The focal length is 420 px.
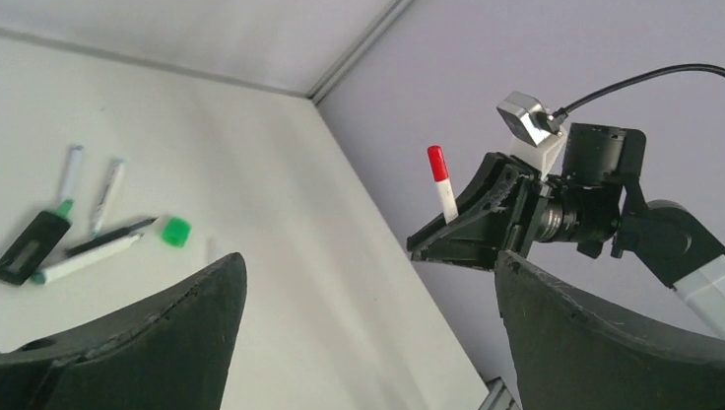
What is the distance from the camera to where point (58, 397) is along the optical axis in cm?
6.1

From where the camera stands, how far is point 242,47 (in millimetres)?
744

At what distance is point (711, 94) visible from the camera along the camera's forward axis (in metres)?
0.61

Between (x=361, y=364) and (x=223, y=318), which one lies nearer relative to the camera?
(x=223, y=318)

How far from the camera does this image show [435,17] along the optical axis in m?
0.83

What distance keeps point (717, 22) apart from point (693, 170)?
0.708 feet

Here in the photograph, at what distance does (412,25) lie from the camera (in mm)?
859

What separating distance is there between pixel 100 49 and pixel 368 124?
506mm

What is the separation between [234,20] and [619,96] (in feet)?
2.08

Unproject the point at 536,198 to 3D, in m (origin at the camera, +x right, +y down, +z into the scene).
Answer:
(0.152, -0.006, 0.364)

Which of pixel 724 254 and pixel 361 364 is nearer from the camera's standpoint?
pixel 724 254

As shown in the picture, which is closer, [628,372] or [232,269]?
[628,372]

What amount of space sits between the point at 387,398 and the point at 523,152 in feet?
1.28

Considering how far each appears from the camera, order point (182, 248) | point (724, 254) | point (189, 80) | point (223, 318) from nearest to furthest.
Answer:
point (223, 318) < point (724, 254) < point (182, 248) < point (189, 80)

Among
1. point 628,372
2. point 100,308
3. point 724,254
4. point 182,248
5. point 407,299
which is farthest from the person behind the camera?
point 407,299

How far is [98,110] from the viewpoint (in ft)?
1.75

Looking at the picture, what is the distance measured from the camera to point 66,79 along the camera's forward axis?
52.5 cm

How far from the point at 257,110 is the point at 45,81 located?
0.33 meters

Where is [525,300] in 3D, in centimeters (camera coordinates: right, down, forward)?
(4.6, 2.7, 11.8)

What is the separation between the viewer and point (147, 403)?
85mm

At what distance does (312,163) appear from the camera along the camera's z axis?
80.5 centimetres

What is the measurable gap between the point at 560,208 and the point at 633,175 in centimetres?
7.4

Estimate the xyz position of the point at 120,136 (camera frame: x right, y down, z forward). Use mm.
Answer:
(-299, -85, 531)
